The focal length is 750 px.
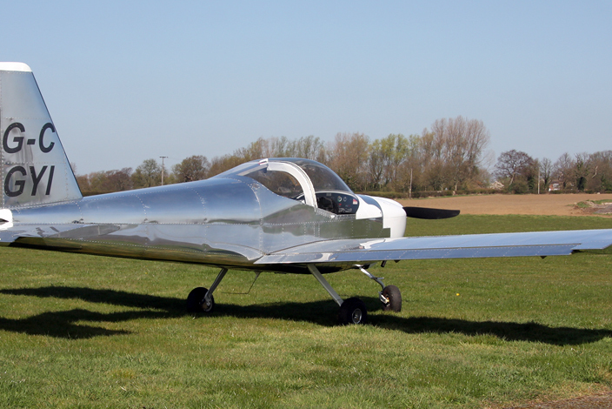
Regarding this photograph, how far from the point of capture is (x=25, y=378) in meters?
6.43

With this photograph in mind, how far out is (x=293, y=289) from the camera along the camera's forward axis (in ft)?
47.9

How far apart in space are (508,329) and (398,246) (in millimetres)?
1832

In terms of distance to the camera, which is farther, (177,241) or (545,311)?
(545,311)

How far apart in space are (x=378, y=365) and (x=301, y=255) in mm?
3263

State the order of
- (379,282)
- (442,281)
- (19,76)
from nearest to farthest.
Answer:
1. (19,76)
2. (379,282)
3. (442,281)

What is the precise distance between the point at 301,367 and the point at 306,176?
4.22 m

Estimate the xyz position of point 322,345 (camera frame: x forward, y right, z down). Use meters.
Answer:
(8.75, 0.19, 1.64)

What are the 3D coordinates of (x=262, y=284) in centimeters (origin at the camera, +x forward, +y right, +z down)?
(1517, -88, 163)

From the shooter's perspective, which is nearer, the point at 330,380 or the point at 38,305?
the point at 330,380

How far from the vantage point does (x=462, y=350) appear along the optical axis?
8.62 m

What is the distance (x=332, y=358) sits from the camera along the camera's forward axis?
7883mm

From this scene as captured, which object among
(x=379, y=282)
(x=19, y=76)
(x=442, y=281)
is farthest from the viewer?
(x=442, y=281)

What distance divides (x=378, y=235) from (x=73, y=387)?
668cm

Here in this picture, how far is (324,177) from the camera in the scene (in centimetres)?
1143

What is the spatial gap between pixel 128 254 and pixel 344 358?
2.98m

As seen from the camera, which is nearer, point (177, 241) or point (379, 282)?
point (177, 241)

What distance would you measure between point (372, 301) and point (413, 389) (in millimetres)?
6853

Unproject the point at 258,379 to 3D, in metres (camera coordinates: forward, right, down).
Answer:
(6.68, -0.43, 1.57)

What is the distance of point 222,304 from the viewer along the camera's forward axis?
12523 millimetres

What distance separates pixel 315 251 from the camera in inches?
423

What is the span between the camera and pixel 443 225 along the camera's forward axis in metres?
42.1

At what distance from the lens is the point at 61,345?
8.18m
